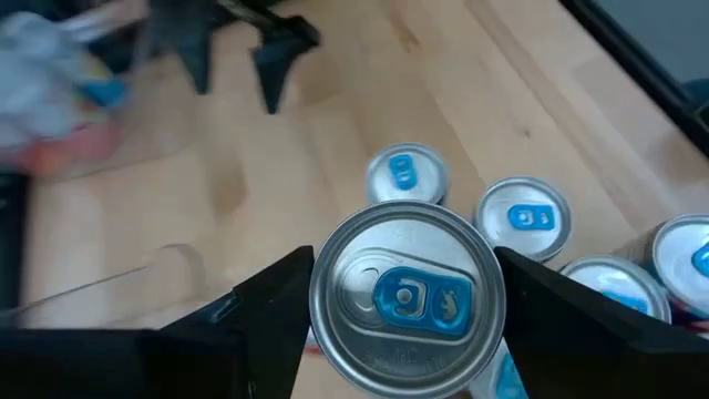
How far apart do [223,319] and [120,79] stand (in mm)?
581

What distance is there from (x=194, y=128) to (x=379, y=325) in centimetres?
43.4

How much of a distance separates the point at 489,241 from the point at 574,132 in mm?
230

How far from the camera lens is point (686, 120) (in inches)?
13.16

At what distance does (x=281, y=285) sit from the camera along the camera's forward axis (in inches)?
3.13

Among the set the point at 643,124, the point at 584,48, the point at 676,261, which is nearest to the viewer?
the point at 676,261

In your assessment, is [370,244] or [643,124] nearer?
[370,244]

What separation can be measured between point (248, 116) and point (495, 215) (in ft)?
1.109

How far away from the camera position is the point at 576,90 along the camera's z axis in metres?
0.372

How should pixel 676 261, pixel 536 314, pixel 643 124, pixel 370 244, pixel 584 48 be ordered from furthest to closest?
pixel 584 48 → pixel 643 124 → pixel 676 261 → pixel 370 244 → pixel 536 314

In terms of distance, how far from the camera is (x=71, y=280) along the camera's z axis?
39.6 cm

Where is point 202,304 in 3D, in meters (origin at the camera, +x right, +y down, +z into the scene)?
(-0.156, 0.101, 0.357)

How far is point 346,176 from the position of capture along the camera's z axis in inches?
15.09

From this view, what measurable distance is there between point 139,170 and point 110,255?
10.8 cm

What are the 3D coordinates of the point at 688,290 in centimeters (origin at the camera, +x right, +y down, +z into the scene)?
(16.1, 4.2, 17.2)

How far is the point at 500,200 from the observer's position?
206 mm

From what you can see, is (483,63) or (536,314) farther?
(483,63)

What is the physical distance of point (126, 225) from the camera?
41.1 centimetres

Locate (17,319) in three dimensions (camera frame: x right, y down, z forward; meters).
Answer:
(-0.368, 0.126, 0.384)

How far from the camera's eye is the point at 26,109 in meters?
0.378

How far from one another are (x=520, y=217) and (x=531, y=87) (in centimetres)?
24.6

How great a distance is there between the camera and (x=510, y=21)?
1.389 ft
